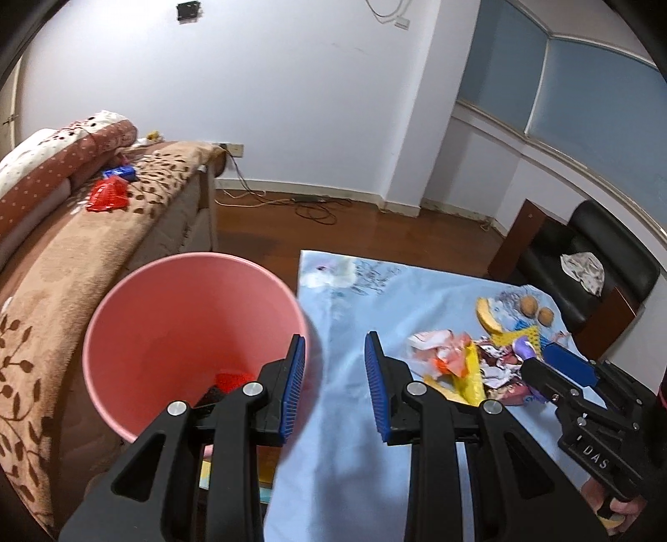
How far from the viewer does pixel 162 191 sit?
451 millimetres

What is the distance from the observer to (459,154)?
172.4 centimetres

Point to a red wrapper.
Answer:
(106, 196)

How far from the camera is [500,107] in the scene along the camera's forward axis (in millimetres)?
1432

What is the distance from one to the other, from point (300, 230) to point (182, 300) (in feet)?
3.657

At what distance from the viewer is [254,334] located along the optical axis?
331 mm

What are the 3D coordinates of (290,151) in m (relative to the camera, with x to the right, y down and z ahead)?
(-0.282, -0.801, 1.512)

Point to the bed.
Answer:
(62, 259)

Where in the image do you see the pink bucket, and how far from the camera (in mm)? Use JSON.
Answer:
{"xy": [125, 317], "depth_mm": 218}

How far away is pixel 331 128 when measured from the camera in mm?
1450

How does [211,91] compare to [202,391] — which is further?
[211,91]

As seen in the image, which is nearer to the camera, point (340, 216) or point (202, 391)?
point (202, 391)

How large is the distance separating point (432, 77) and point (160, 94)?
67.76 inches

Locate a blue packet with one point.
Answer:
(121, 171)

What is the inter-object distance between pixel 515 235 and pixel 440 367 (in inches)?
54.13

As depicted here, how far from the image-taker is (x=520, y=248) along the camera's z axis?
115.0 cm

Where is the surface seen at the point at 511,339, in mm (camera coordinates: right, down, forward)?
(251, 92, 292)

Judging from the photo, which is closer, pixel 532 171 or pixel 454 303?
pixel 454 303

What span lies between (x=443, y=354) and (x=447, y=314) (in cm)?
11.4

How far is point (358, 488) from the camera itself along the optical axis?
155mm

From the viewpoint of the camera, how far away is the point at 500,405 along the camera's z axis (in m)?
0.064
